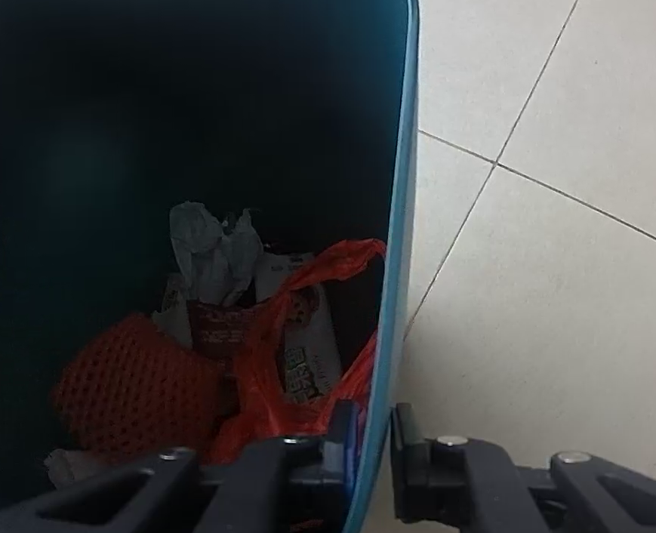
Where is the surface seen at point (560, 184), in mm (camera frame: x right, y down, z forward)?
(186, -68, 423)

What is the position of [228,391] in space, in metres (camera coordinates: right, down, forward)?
(-0.057, 0.070, 0.311)

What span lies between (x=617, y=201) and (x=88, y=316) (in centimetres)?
39.4

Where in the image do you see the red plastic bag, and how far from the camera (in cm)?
[268, 374], 30.2 cm

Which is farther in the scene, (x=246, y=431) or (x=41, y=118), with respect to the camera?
(x=246, y=431)

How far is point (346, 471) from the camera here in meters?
0.091

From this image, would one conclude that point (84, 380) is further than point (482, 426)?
No

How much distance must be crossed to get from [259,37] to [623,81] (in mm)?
409

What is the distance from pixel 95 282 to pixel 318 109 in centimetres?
16.3

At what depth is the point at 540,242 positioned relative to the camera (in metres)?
0.407

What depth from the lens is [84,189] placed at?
0.262 meters

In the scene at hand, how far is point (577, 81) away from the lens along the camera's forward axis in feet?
1.508

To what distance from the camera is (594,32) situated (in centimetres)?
48.0

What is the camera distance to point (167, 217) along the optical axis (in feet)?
1.094

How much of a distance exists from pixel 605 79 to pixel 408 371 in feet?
1.074

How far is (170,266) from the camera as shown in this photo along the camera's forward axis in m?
0.347

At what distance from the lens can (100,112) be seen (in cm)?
23.8

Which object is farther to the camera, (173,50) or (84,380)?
(84,380)

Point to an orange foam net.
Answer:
[133, 380]
